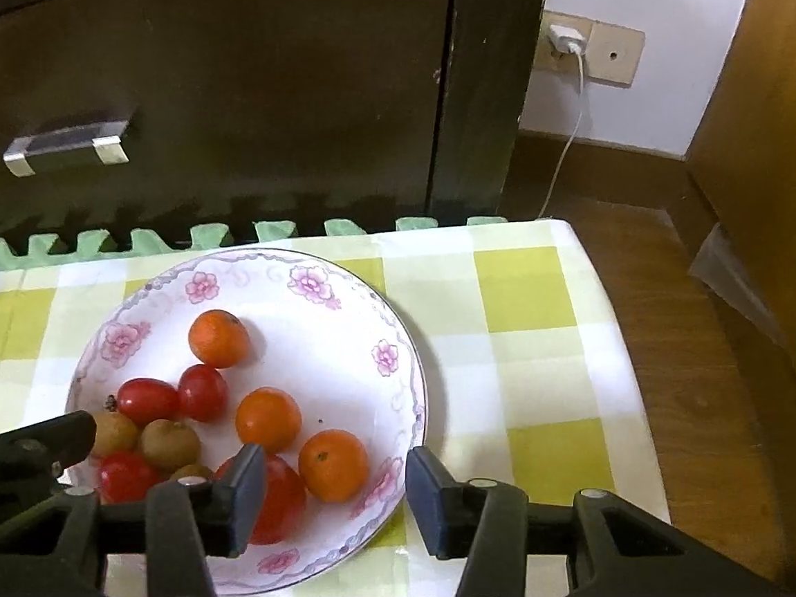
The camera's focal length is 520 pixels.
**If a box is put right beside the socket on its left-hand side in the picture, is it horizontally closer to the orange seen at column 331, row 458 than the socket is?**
yes

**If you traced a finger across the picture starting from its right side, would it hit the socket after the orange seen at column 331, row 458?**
no

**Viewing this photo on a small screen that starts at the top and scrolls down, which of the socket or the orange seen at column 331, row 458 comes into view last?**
the orange

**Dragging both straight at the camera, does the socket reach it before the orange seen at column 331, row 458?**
no

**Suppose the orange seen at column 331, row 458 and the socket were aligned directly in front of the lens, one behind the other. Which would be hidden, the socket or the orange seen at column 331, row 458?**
the socket

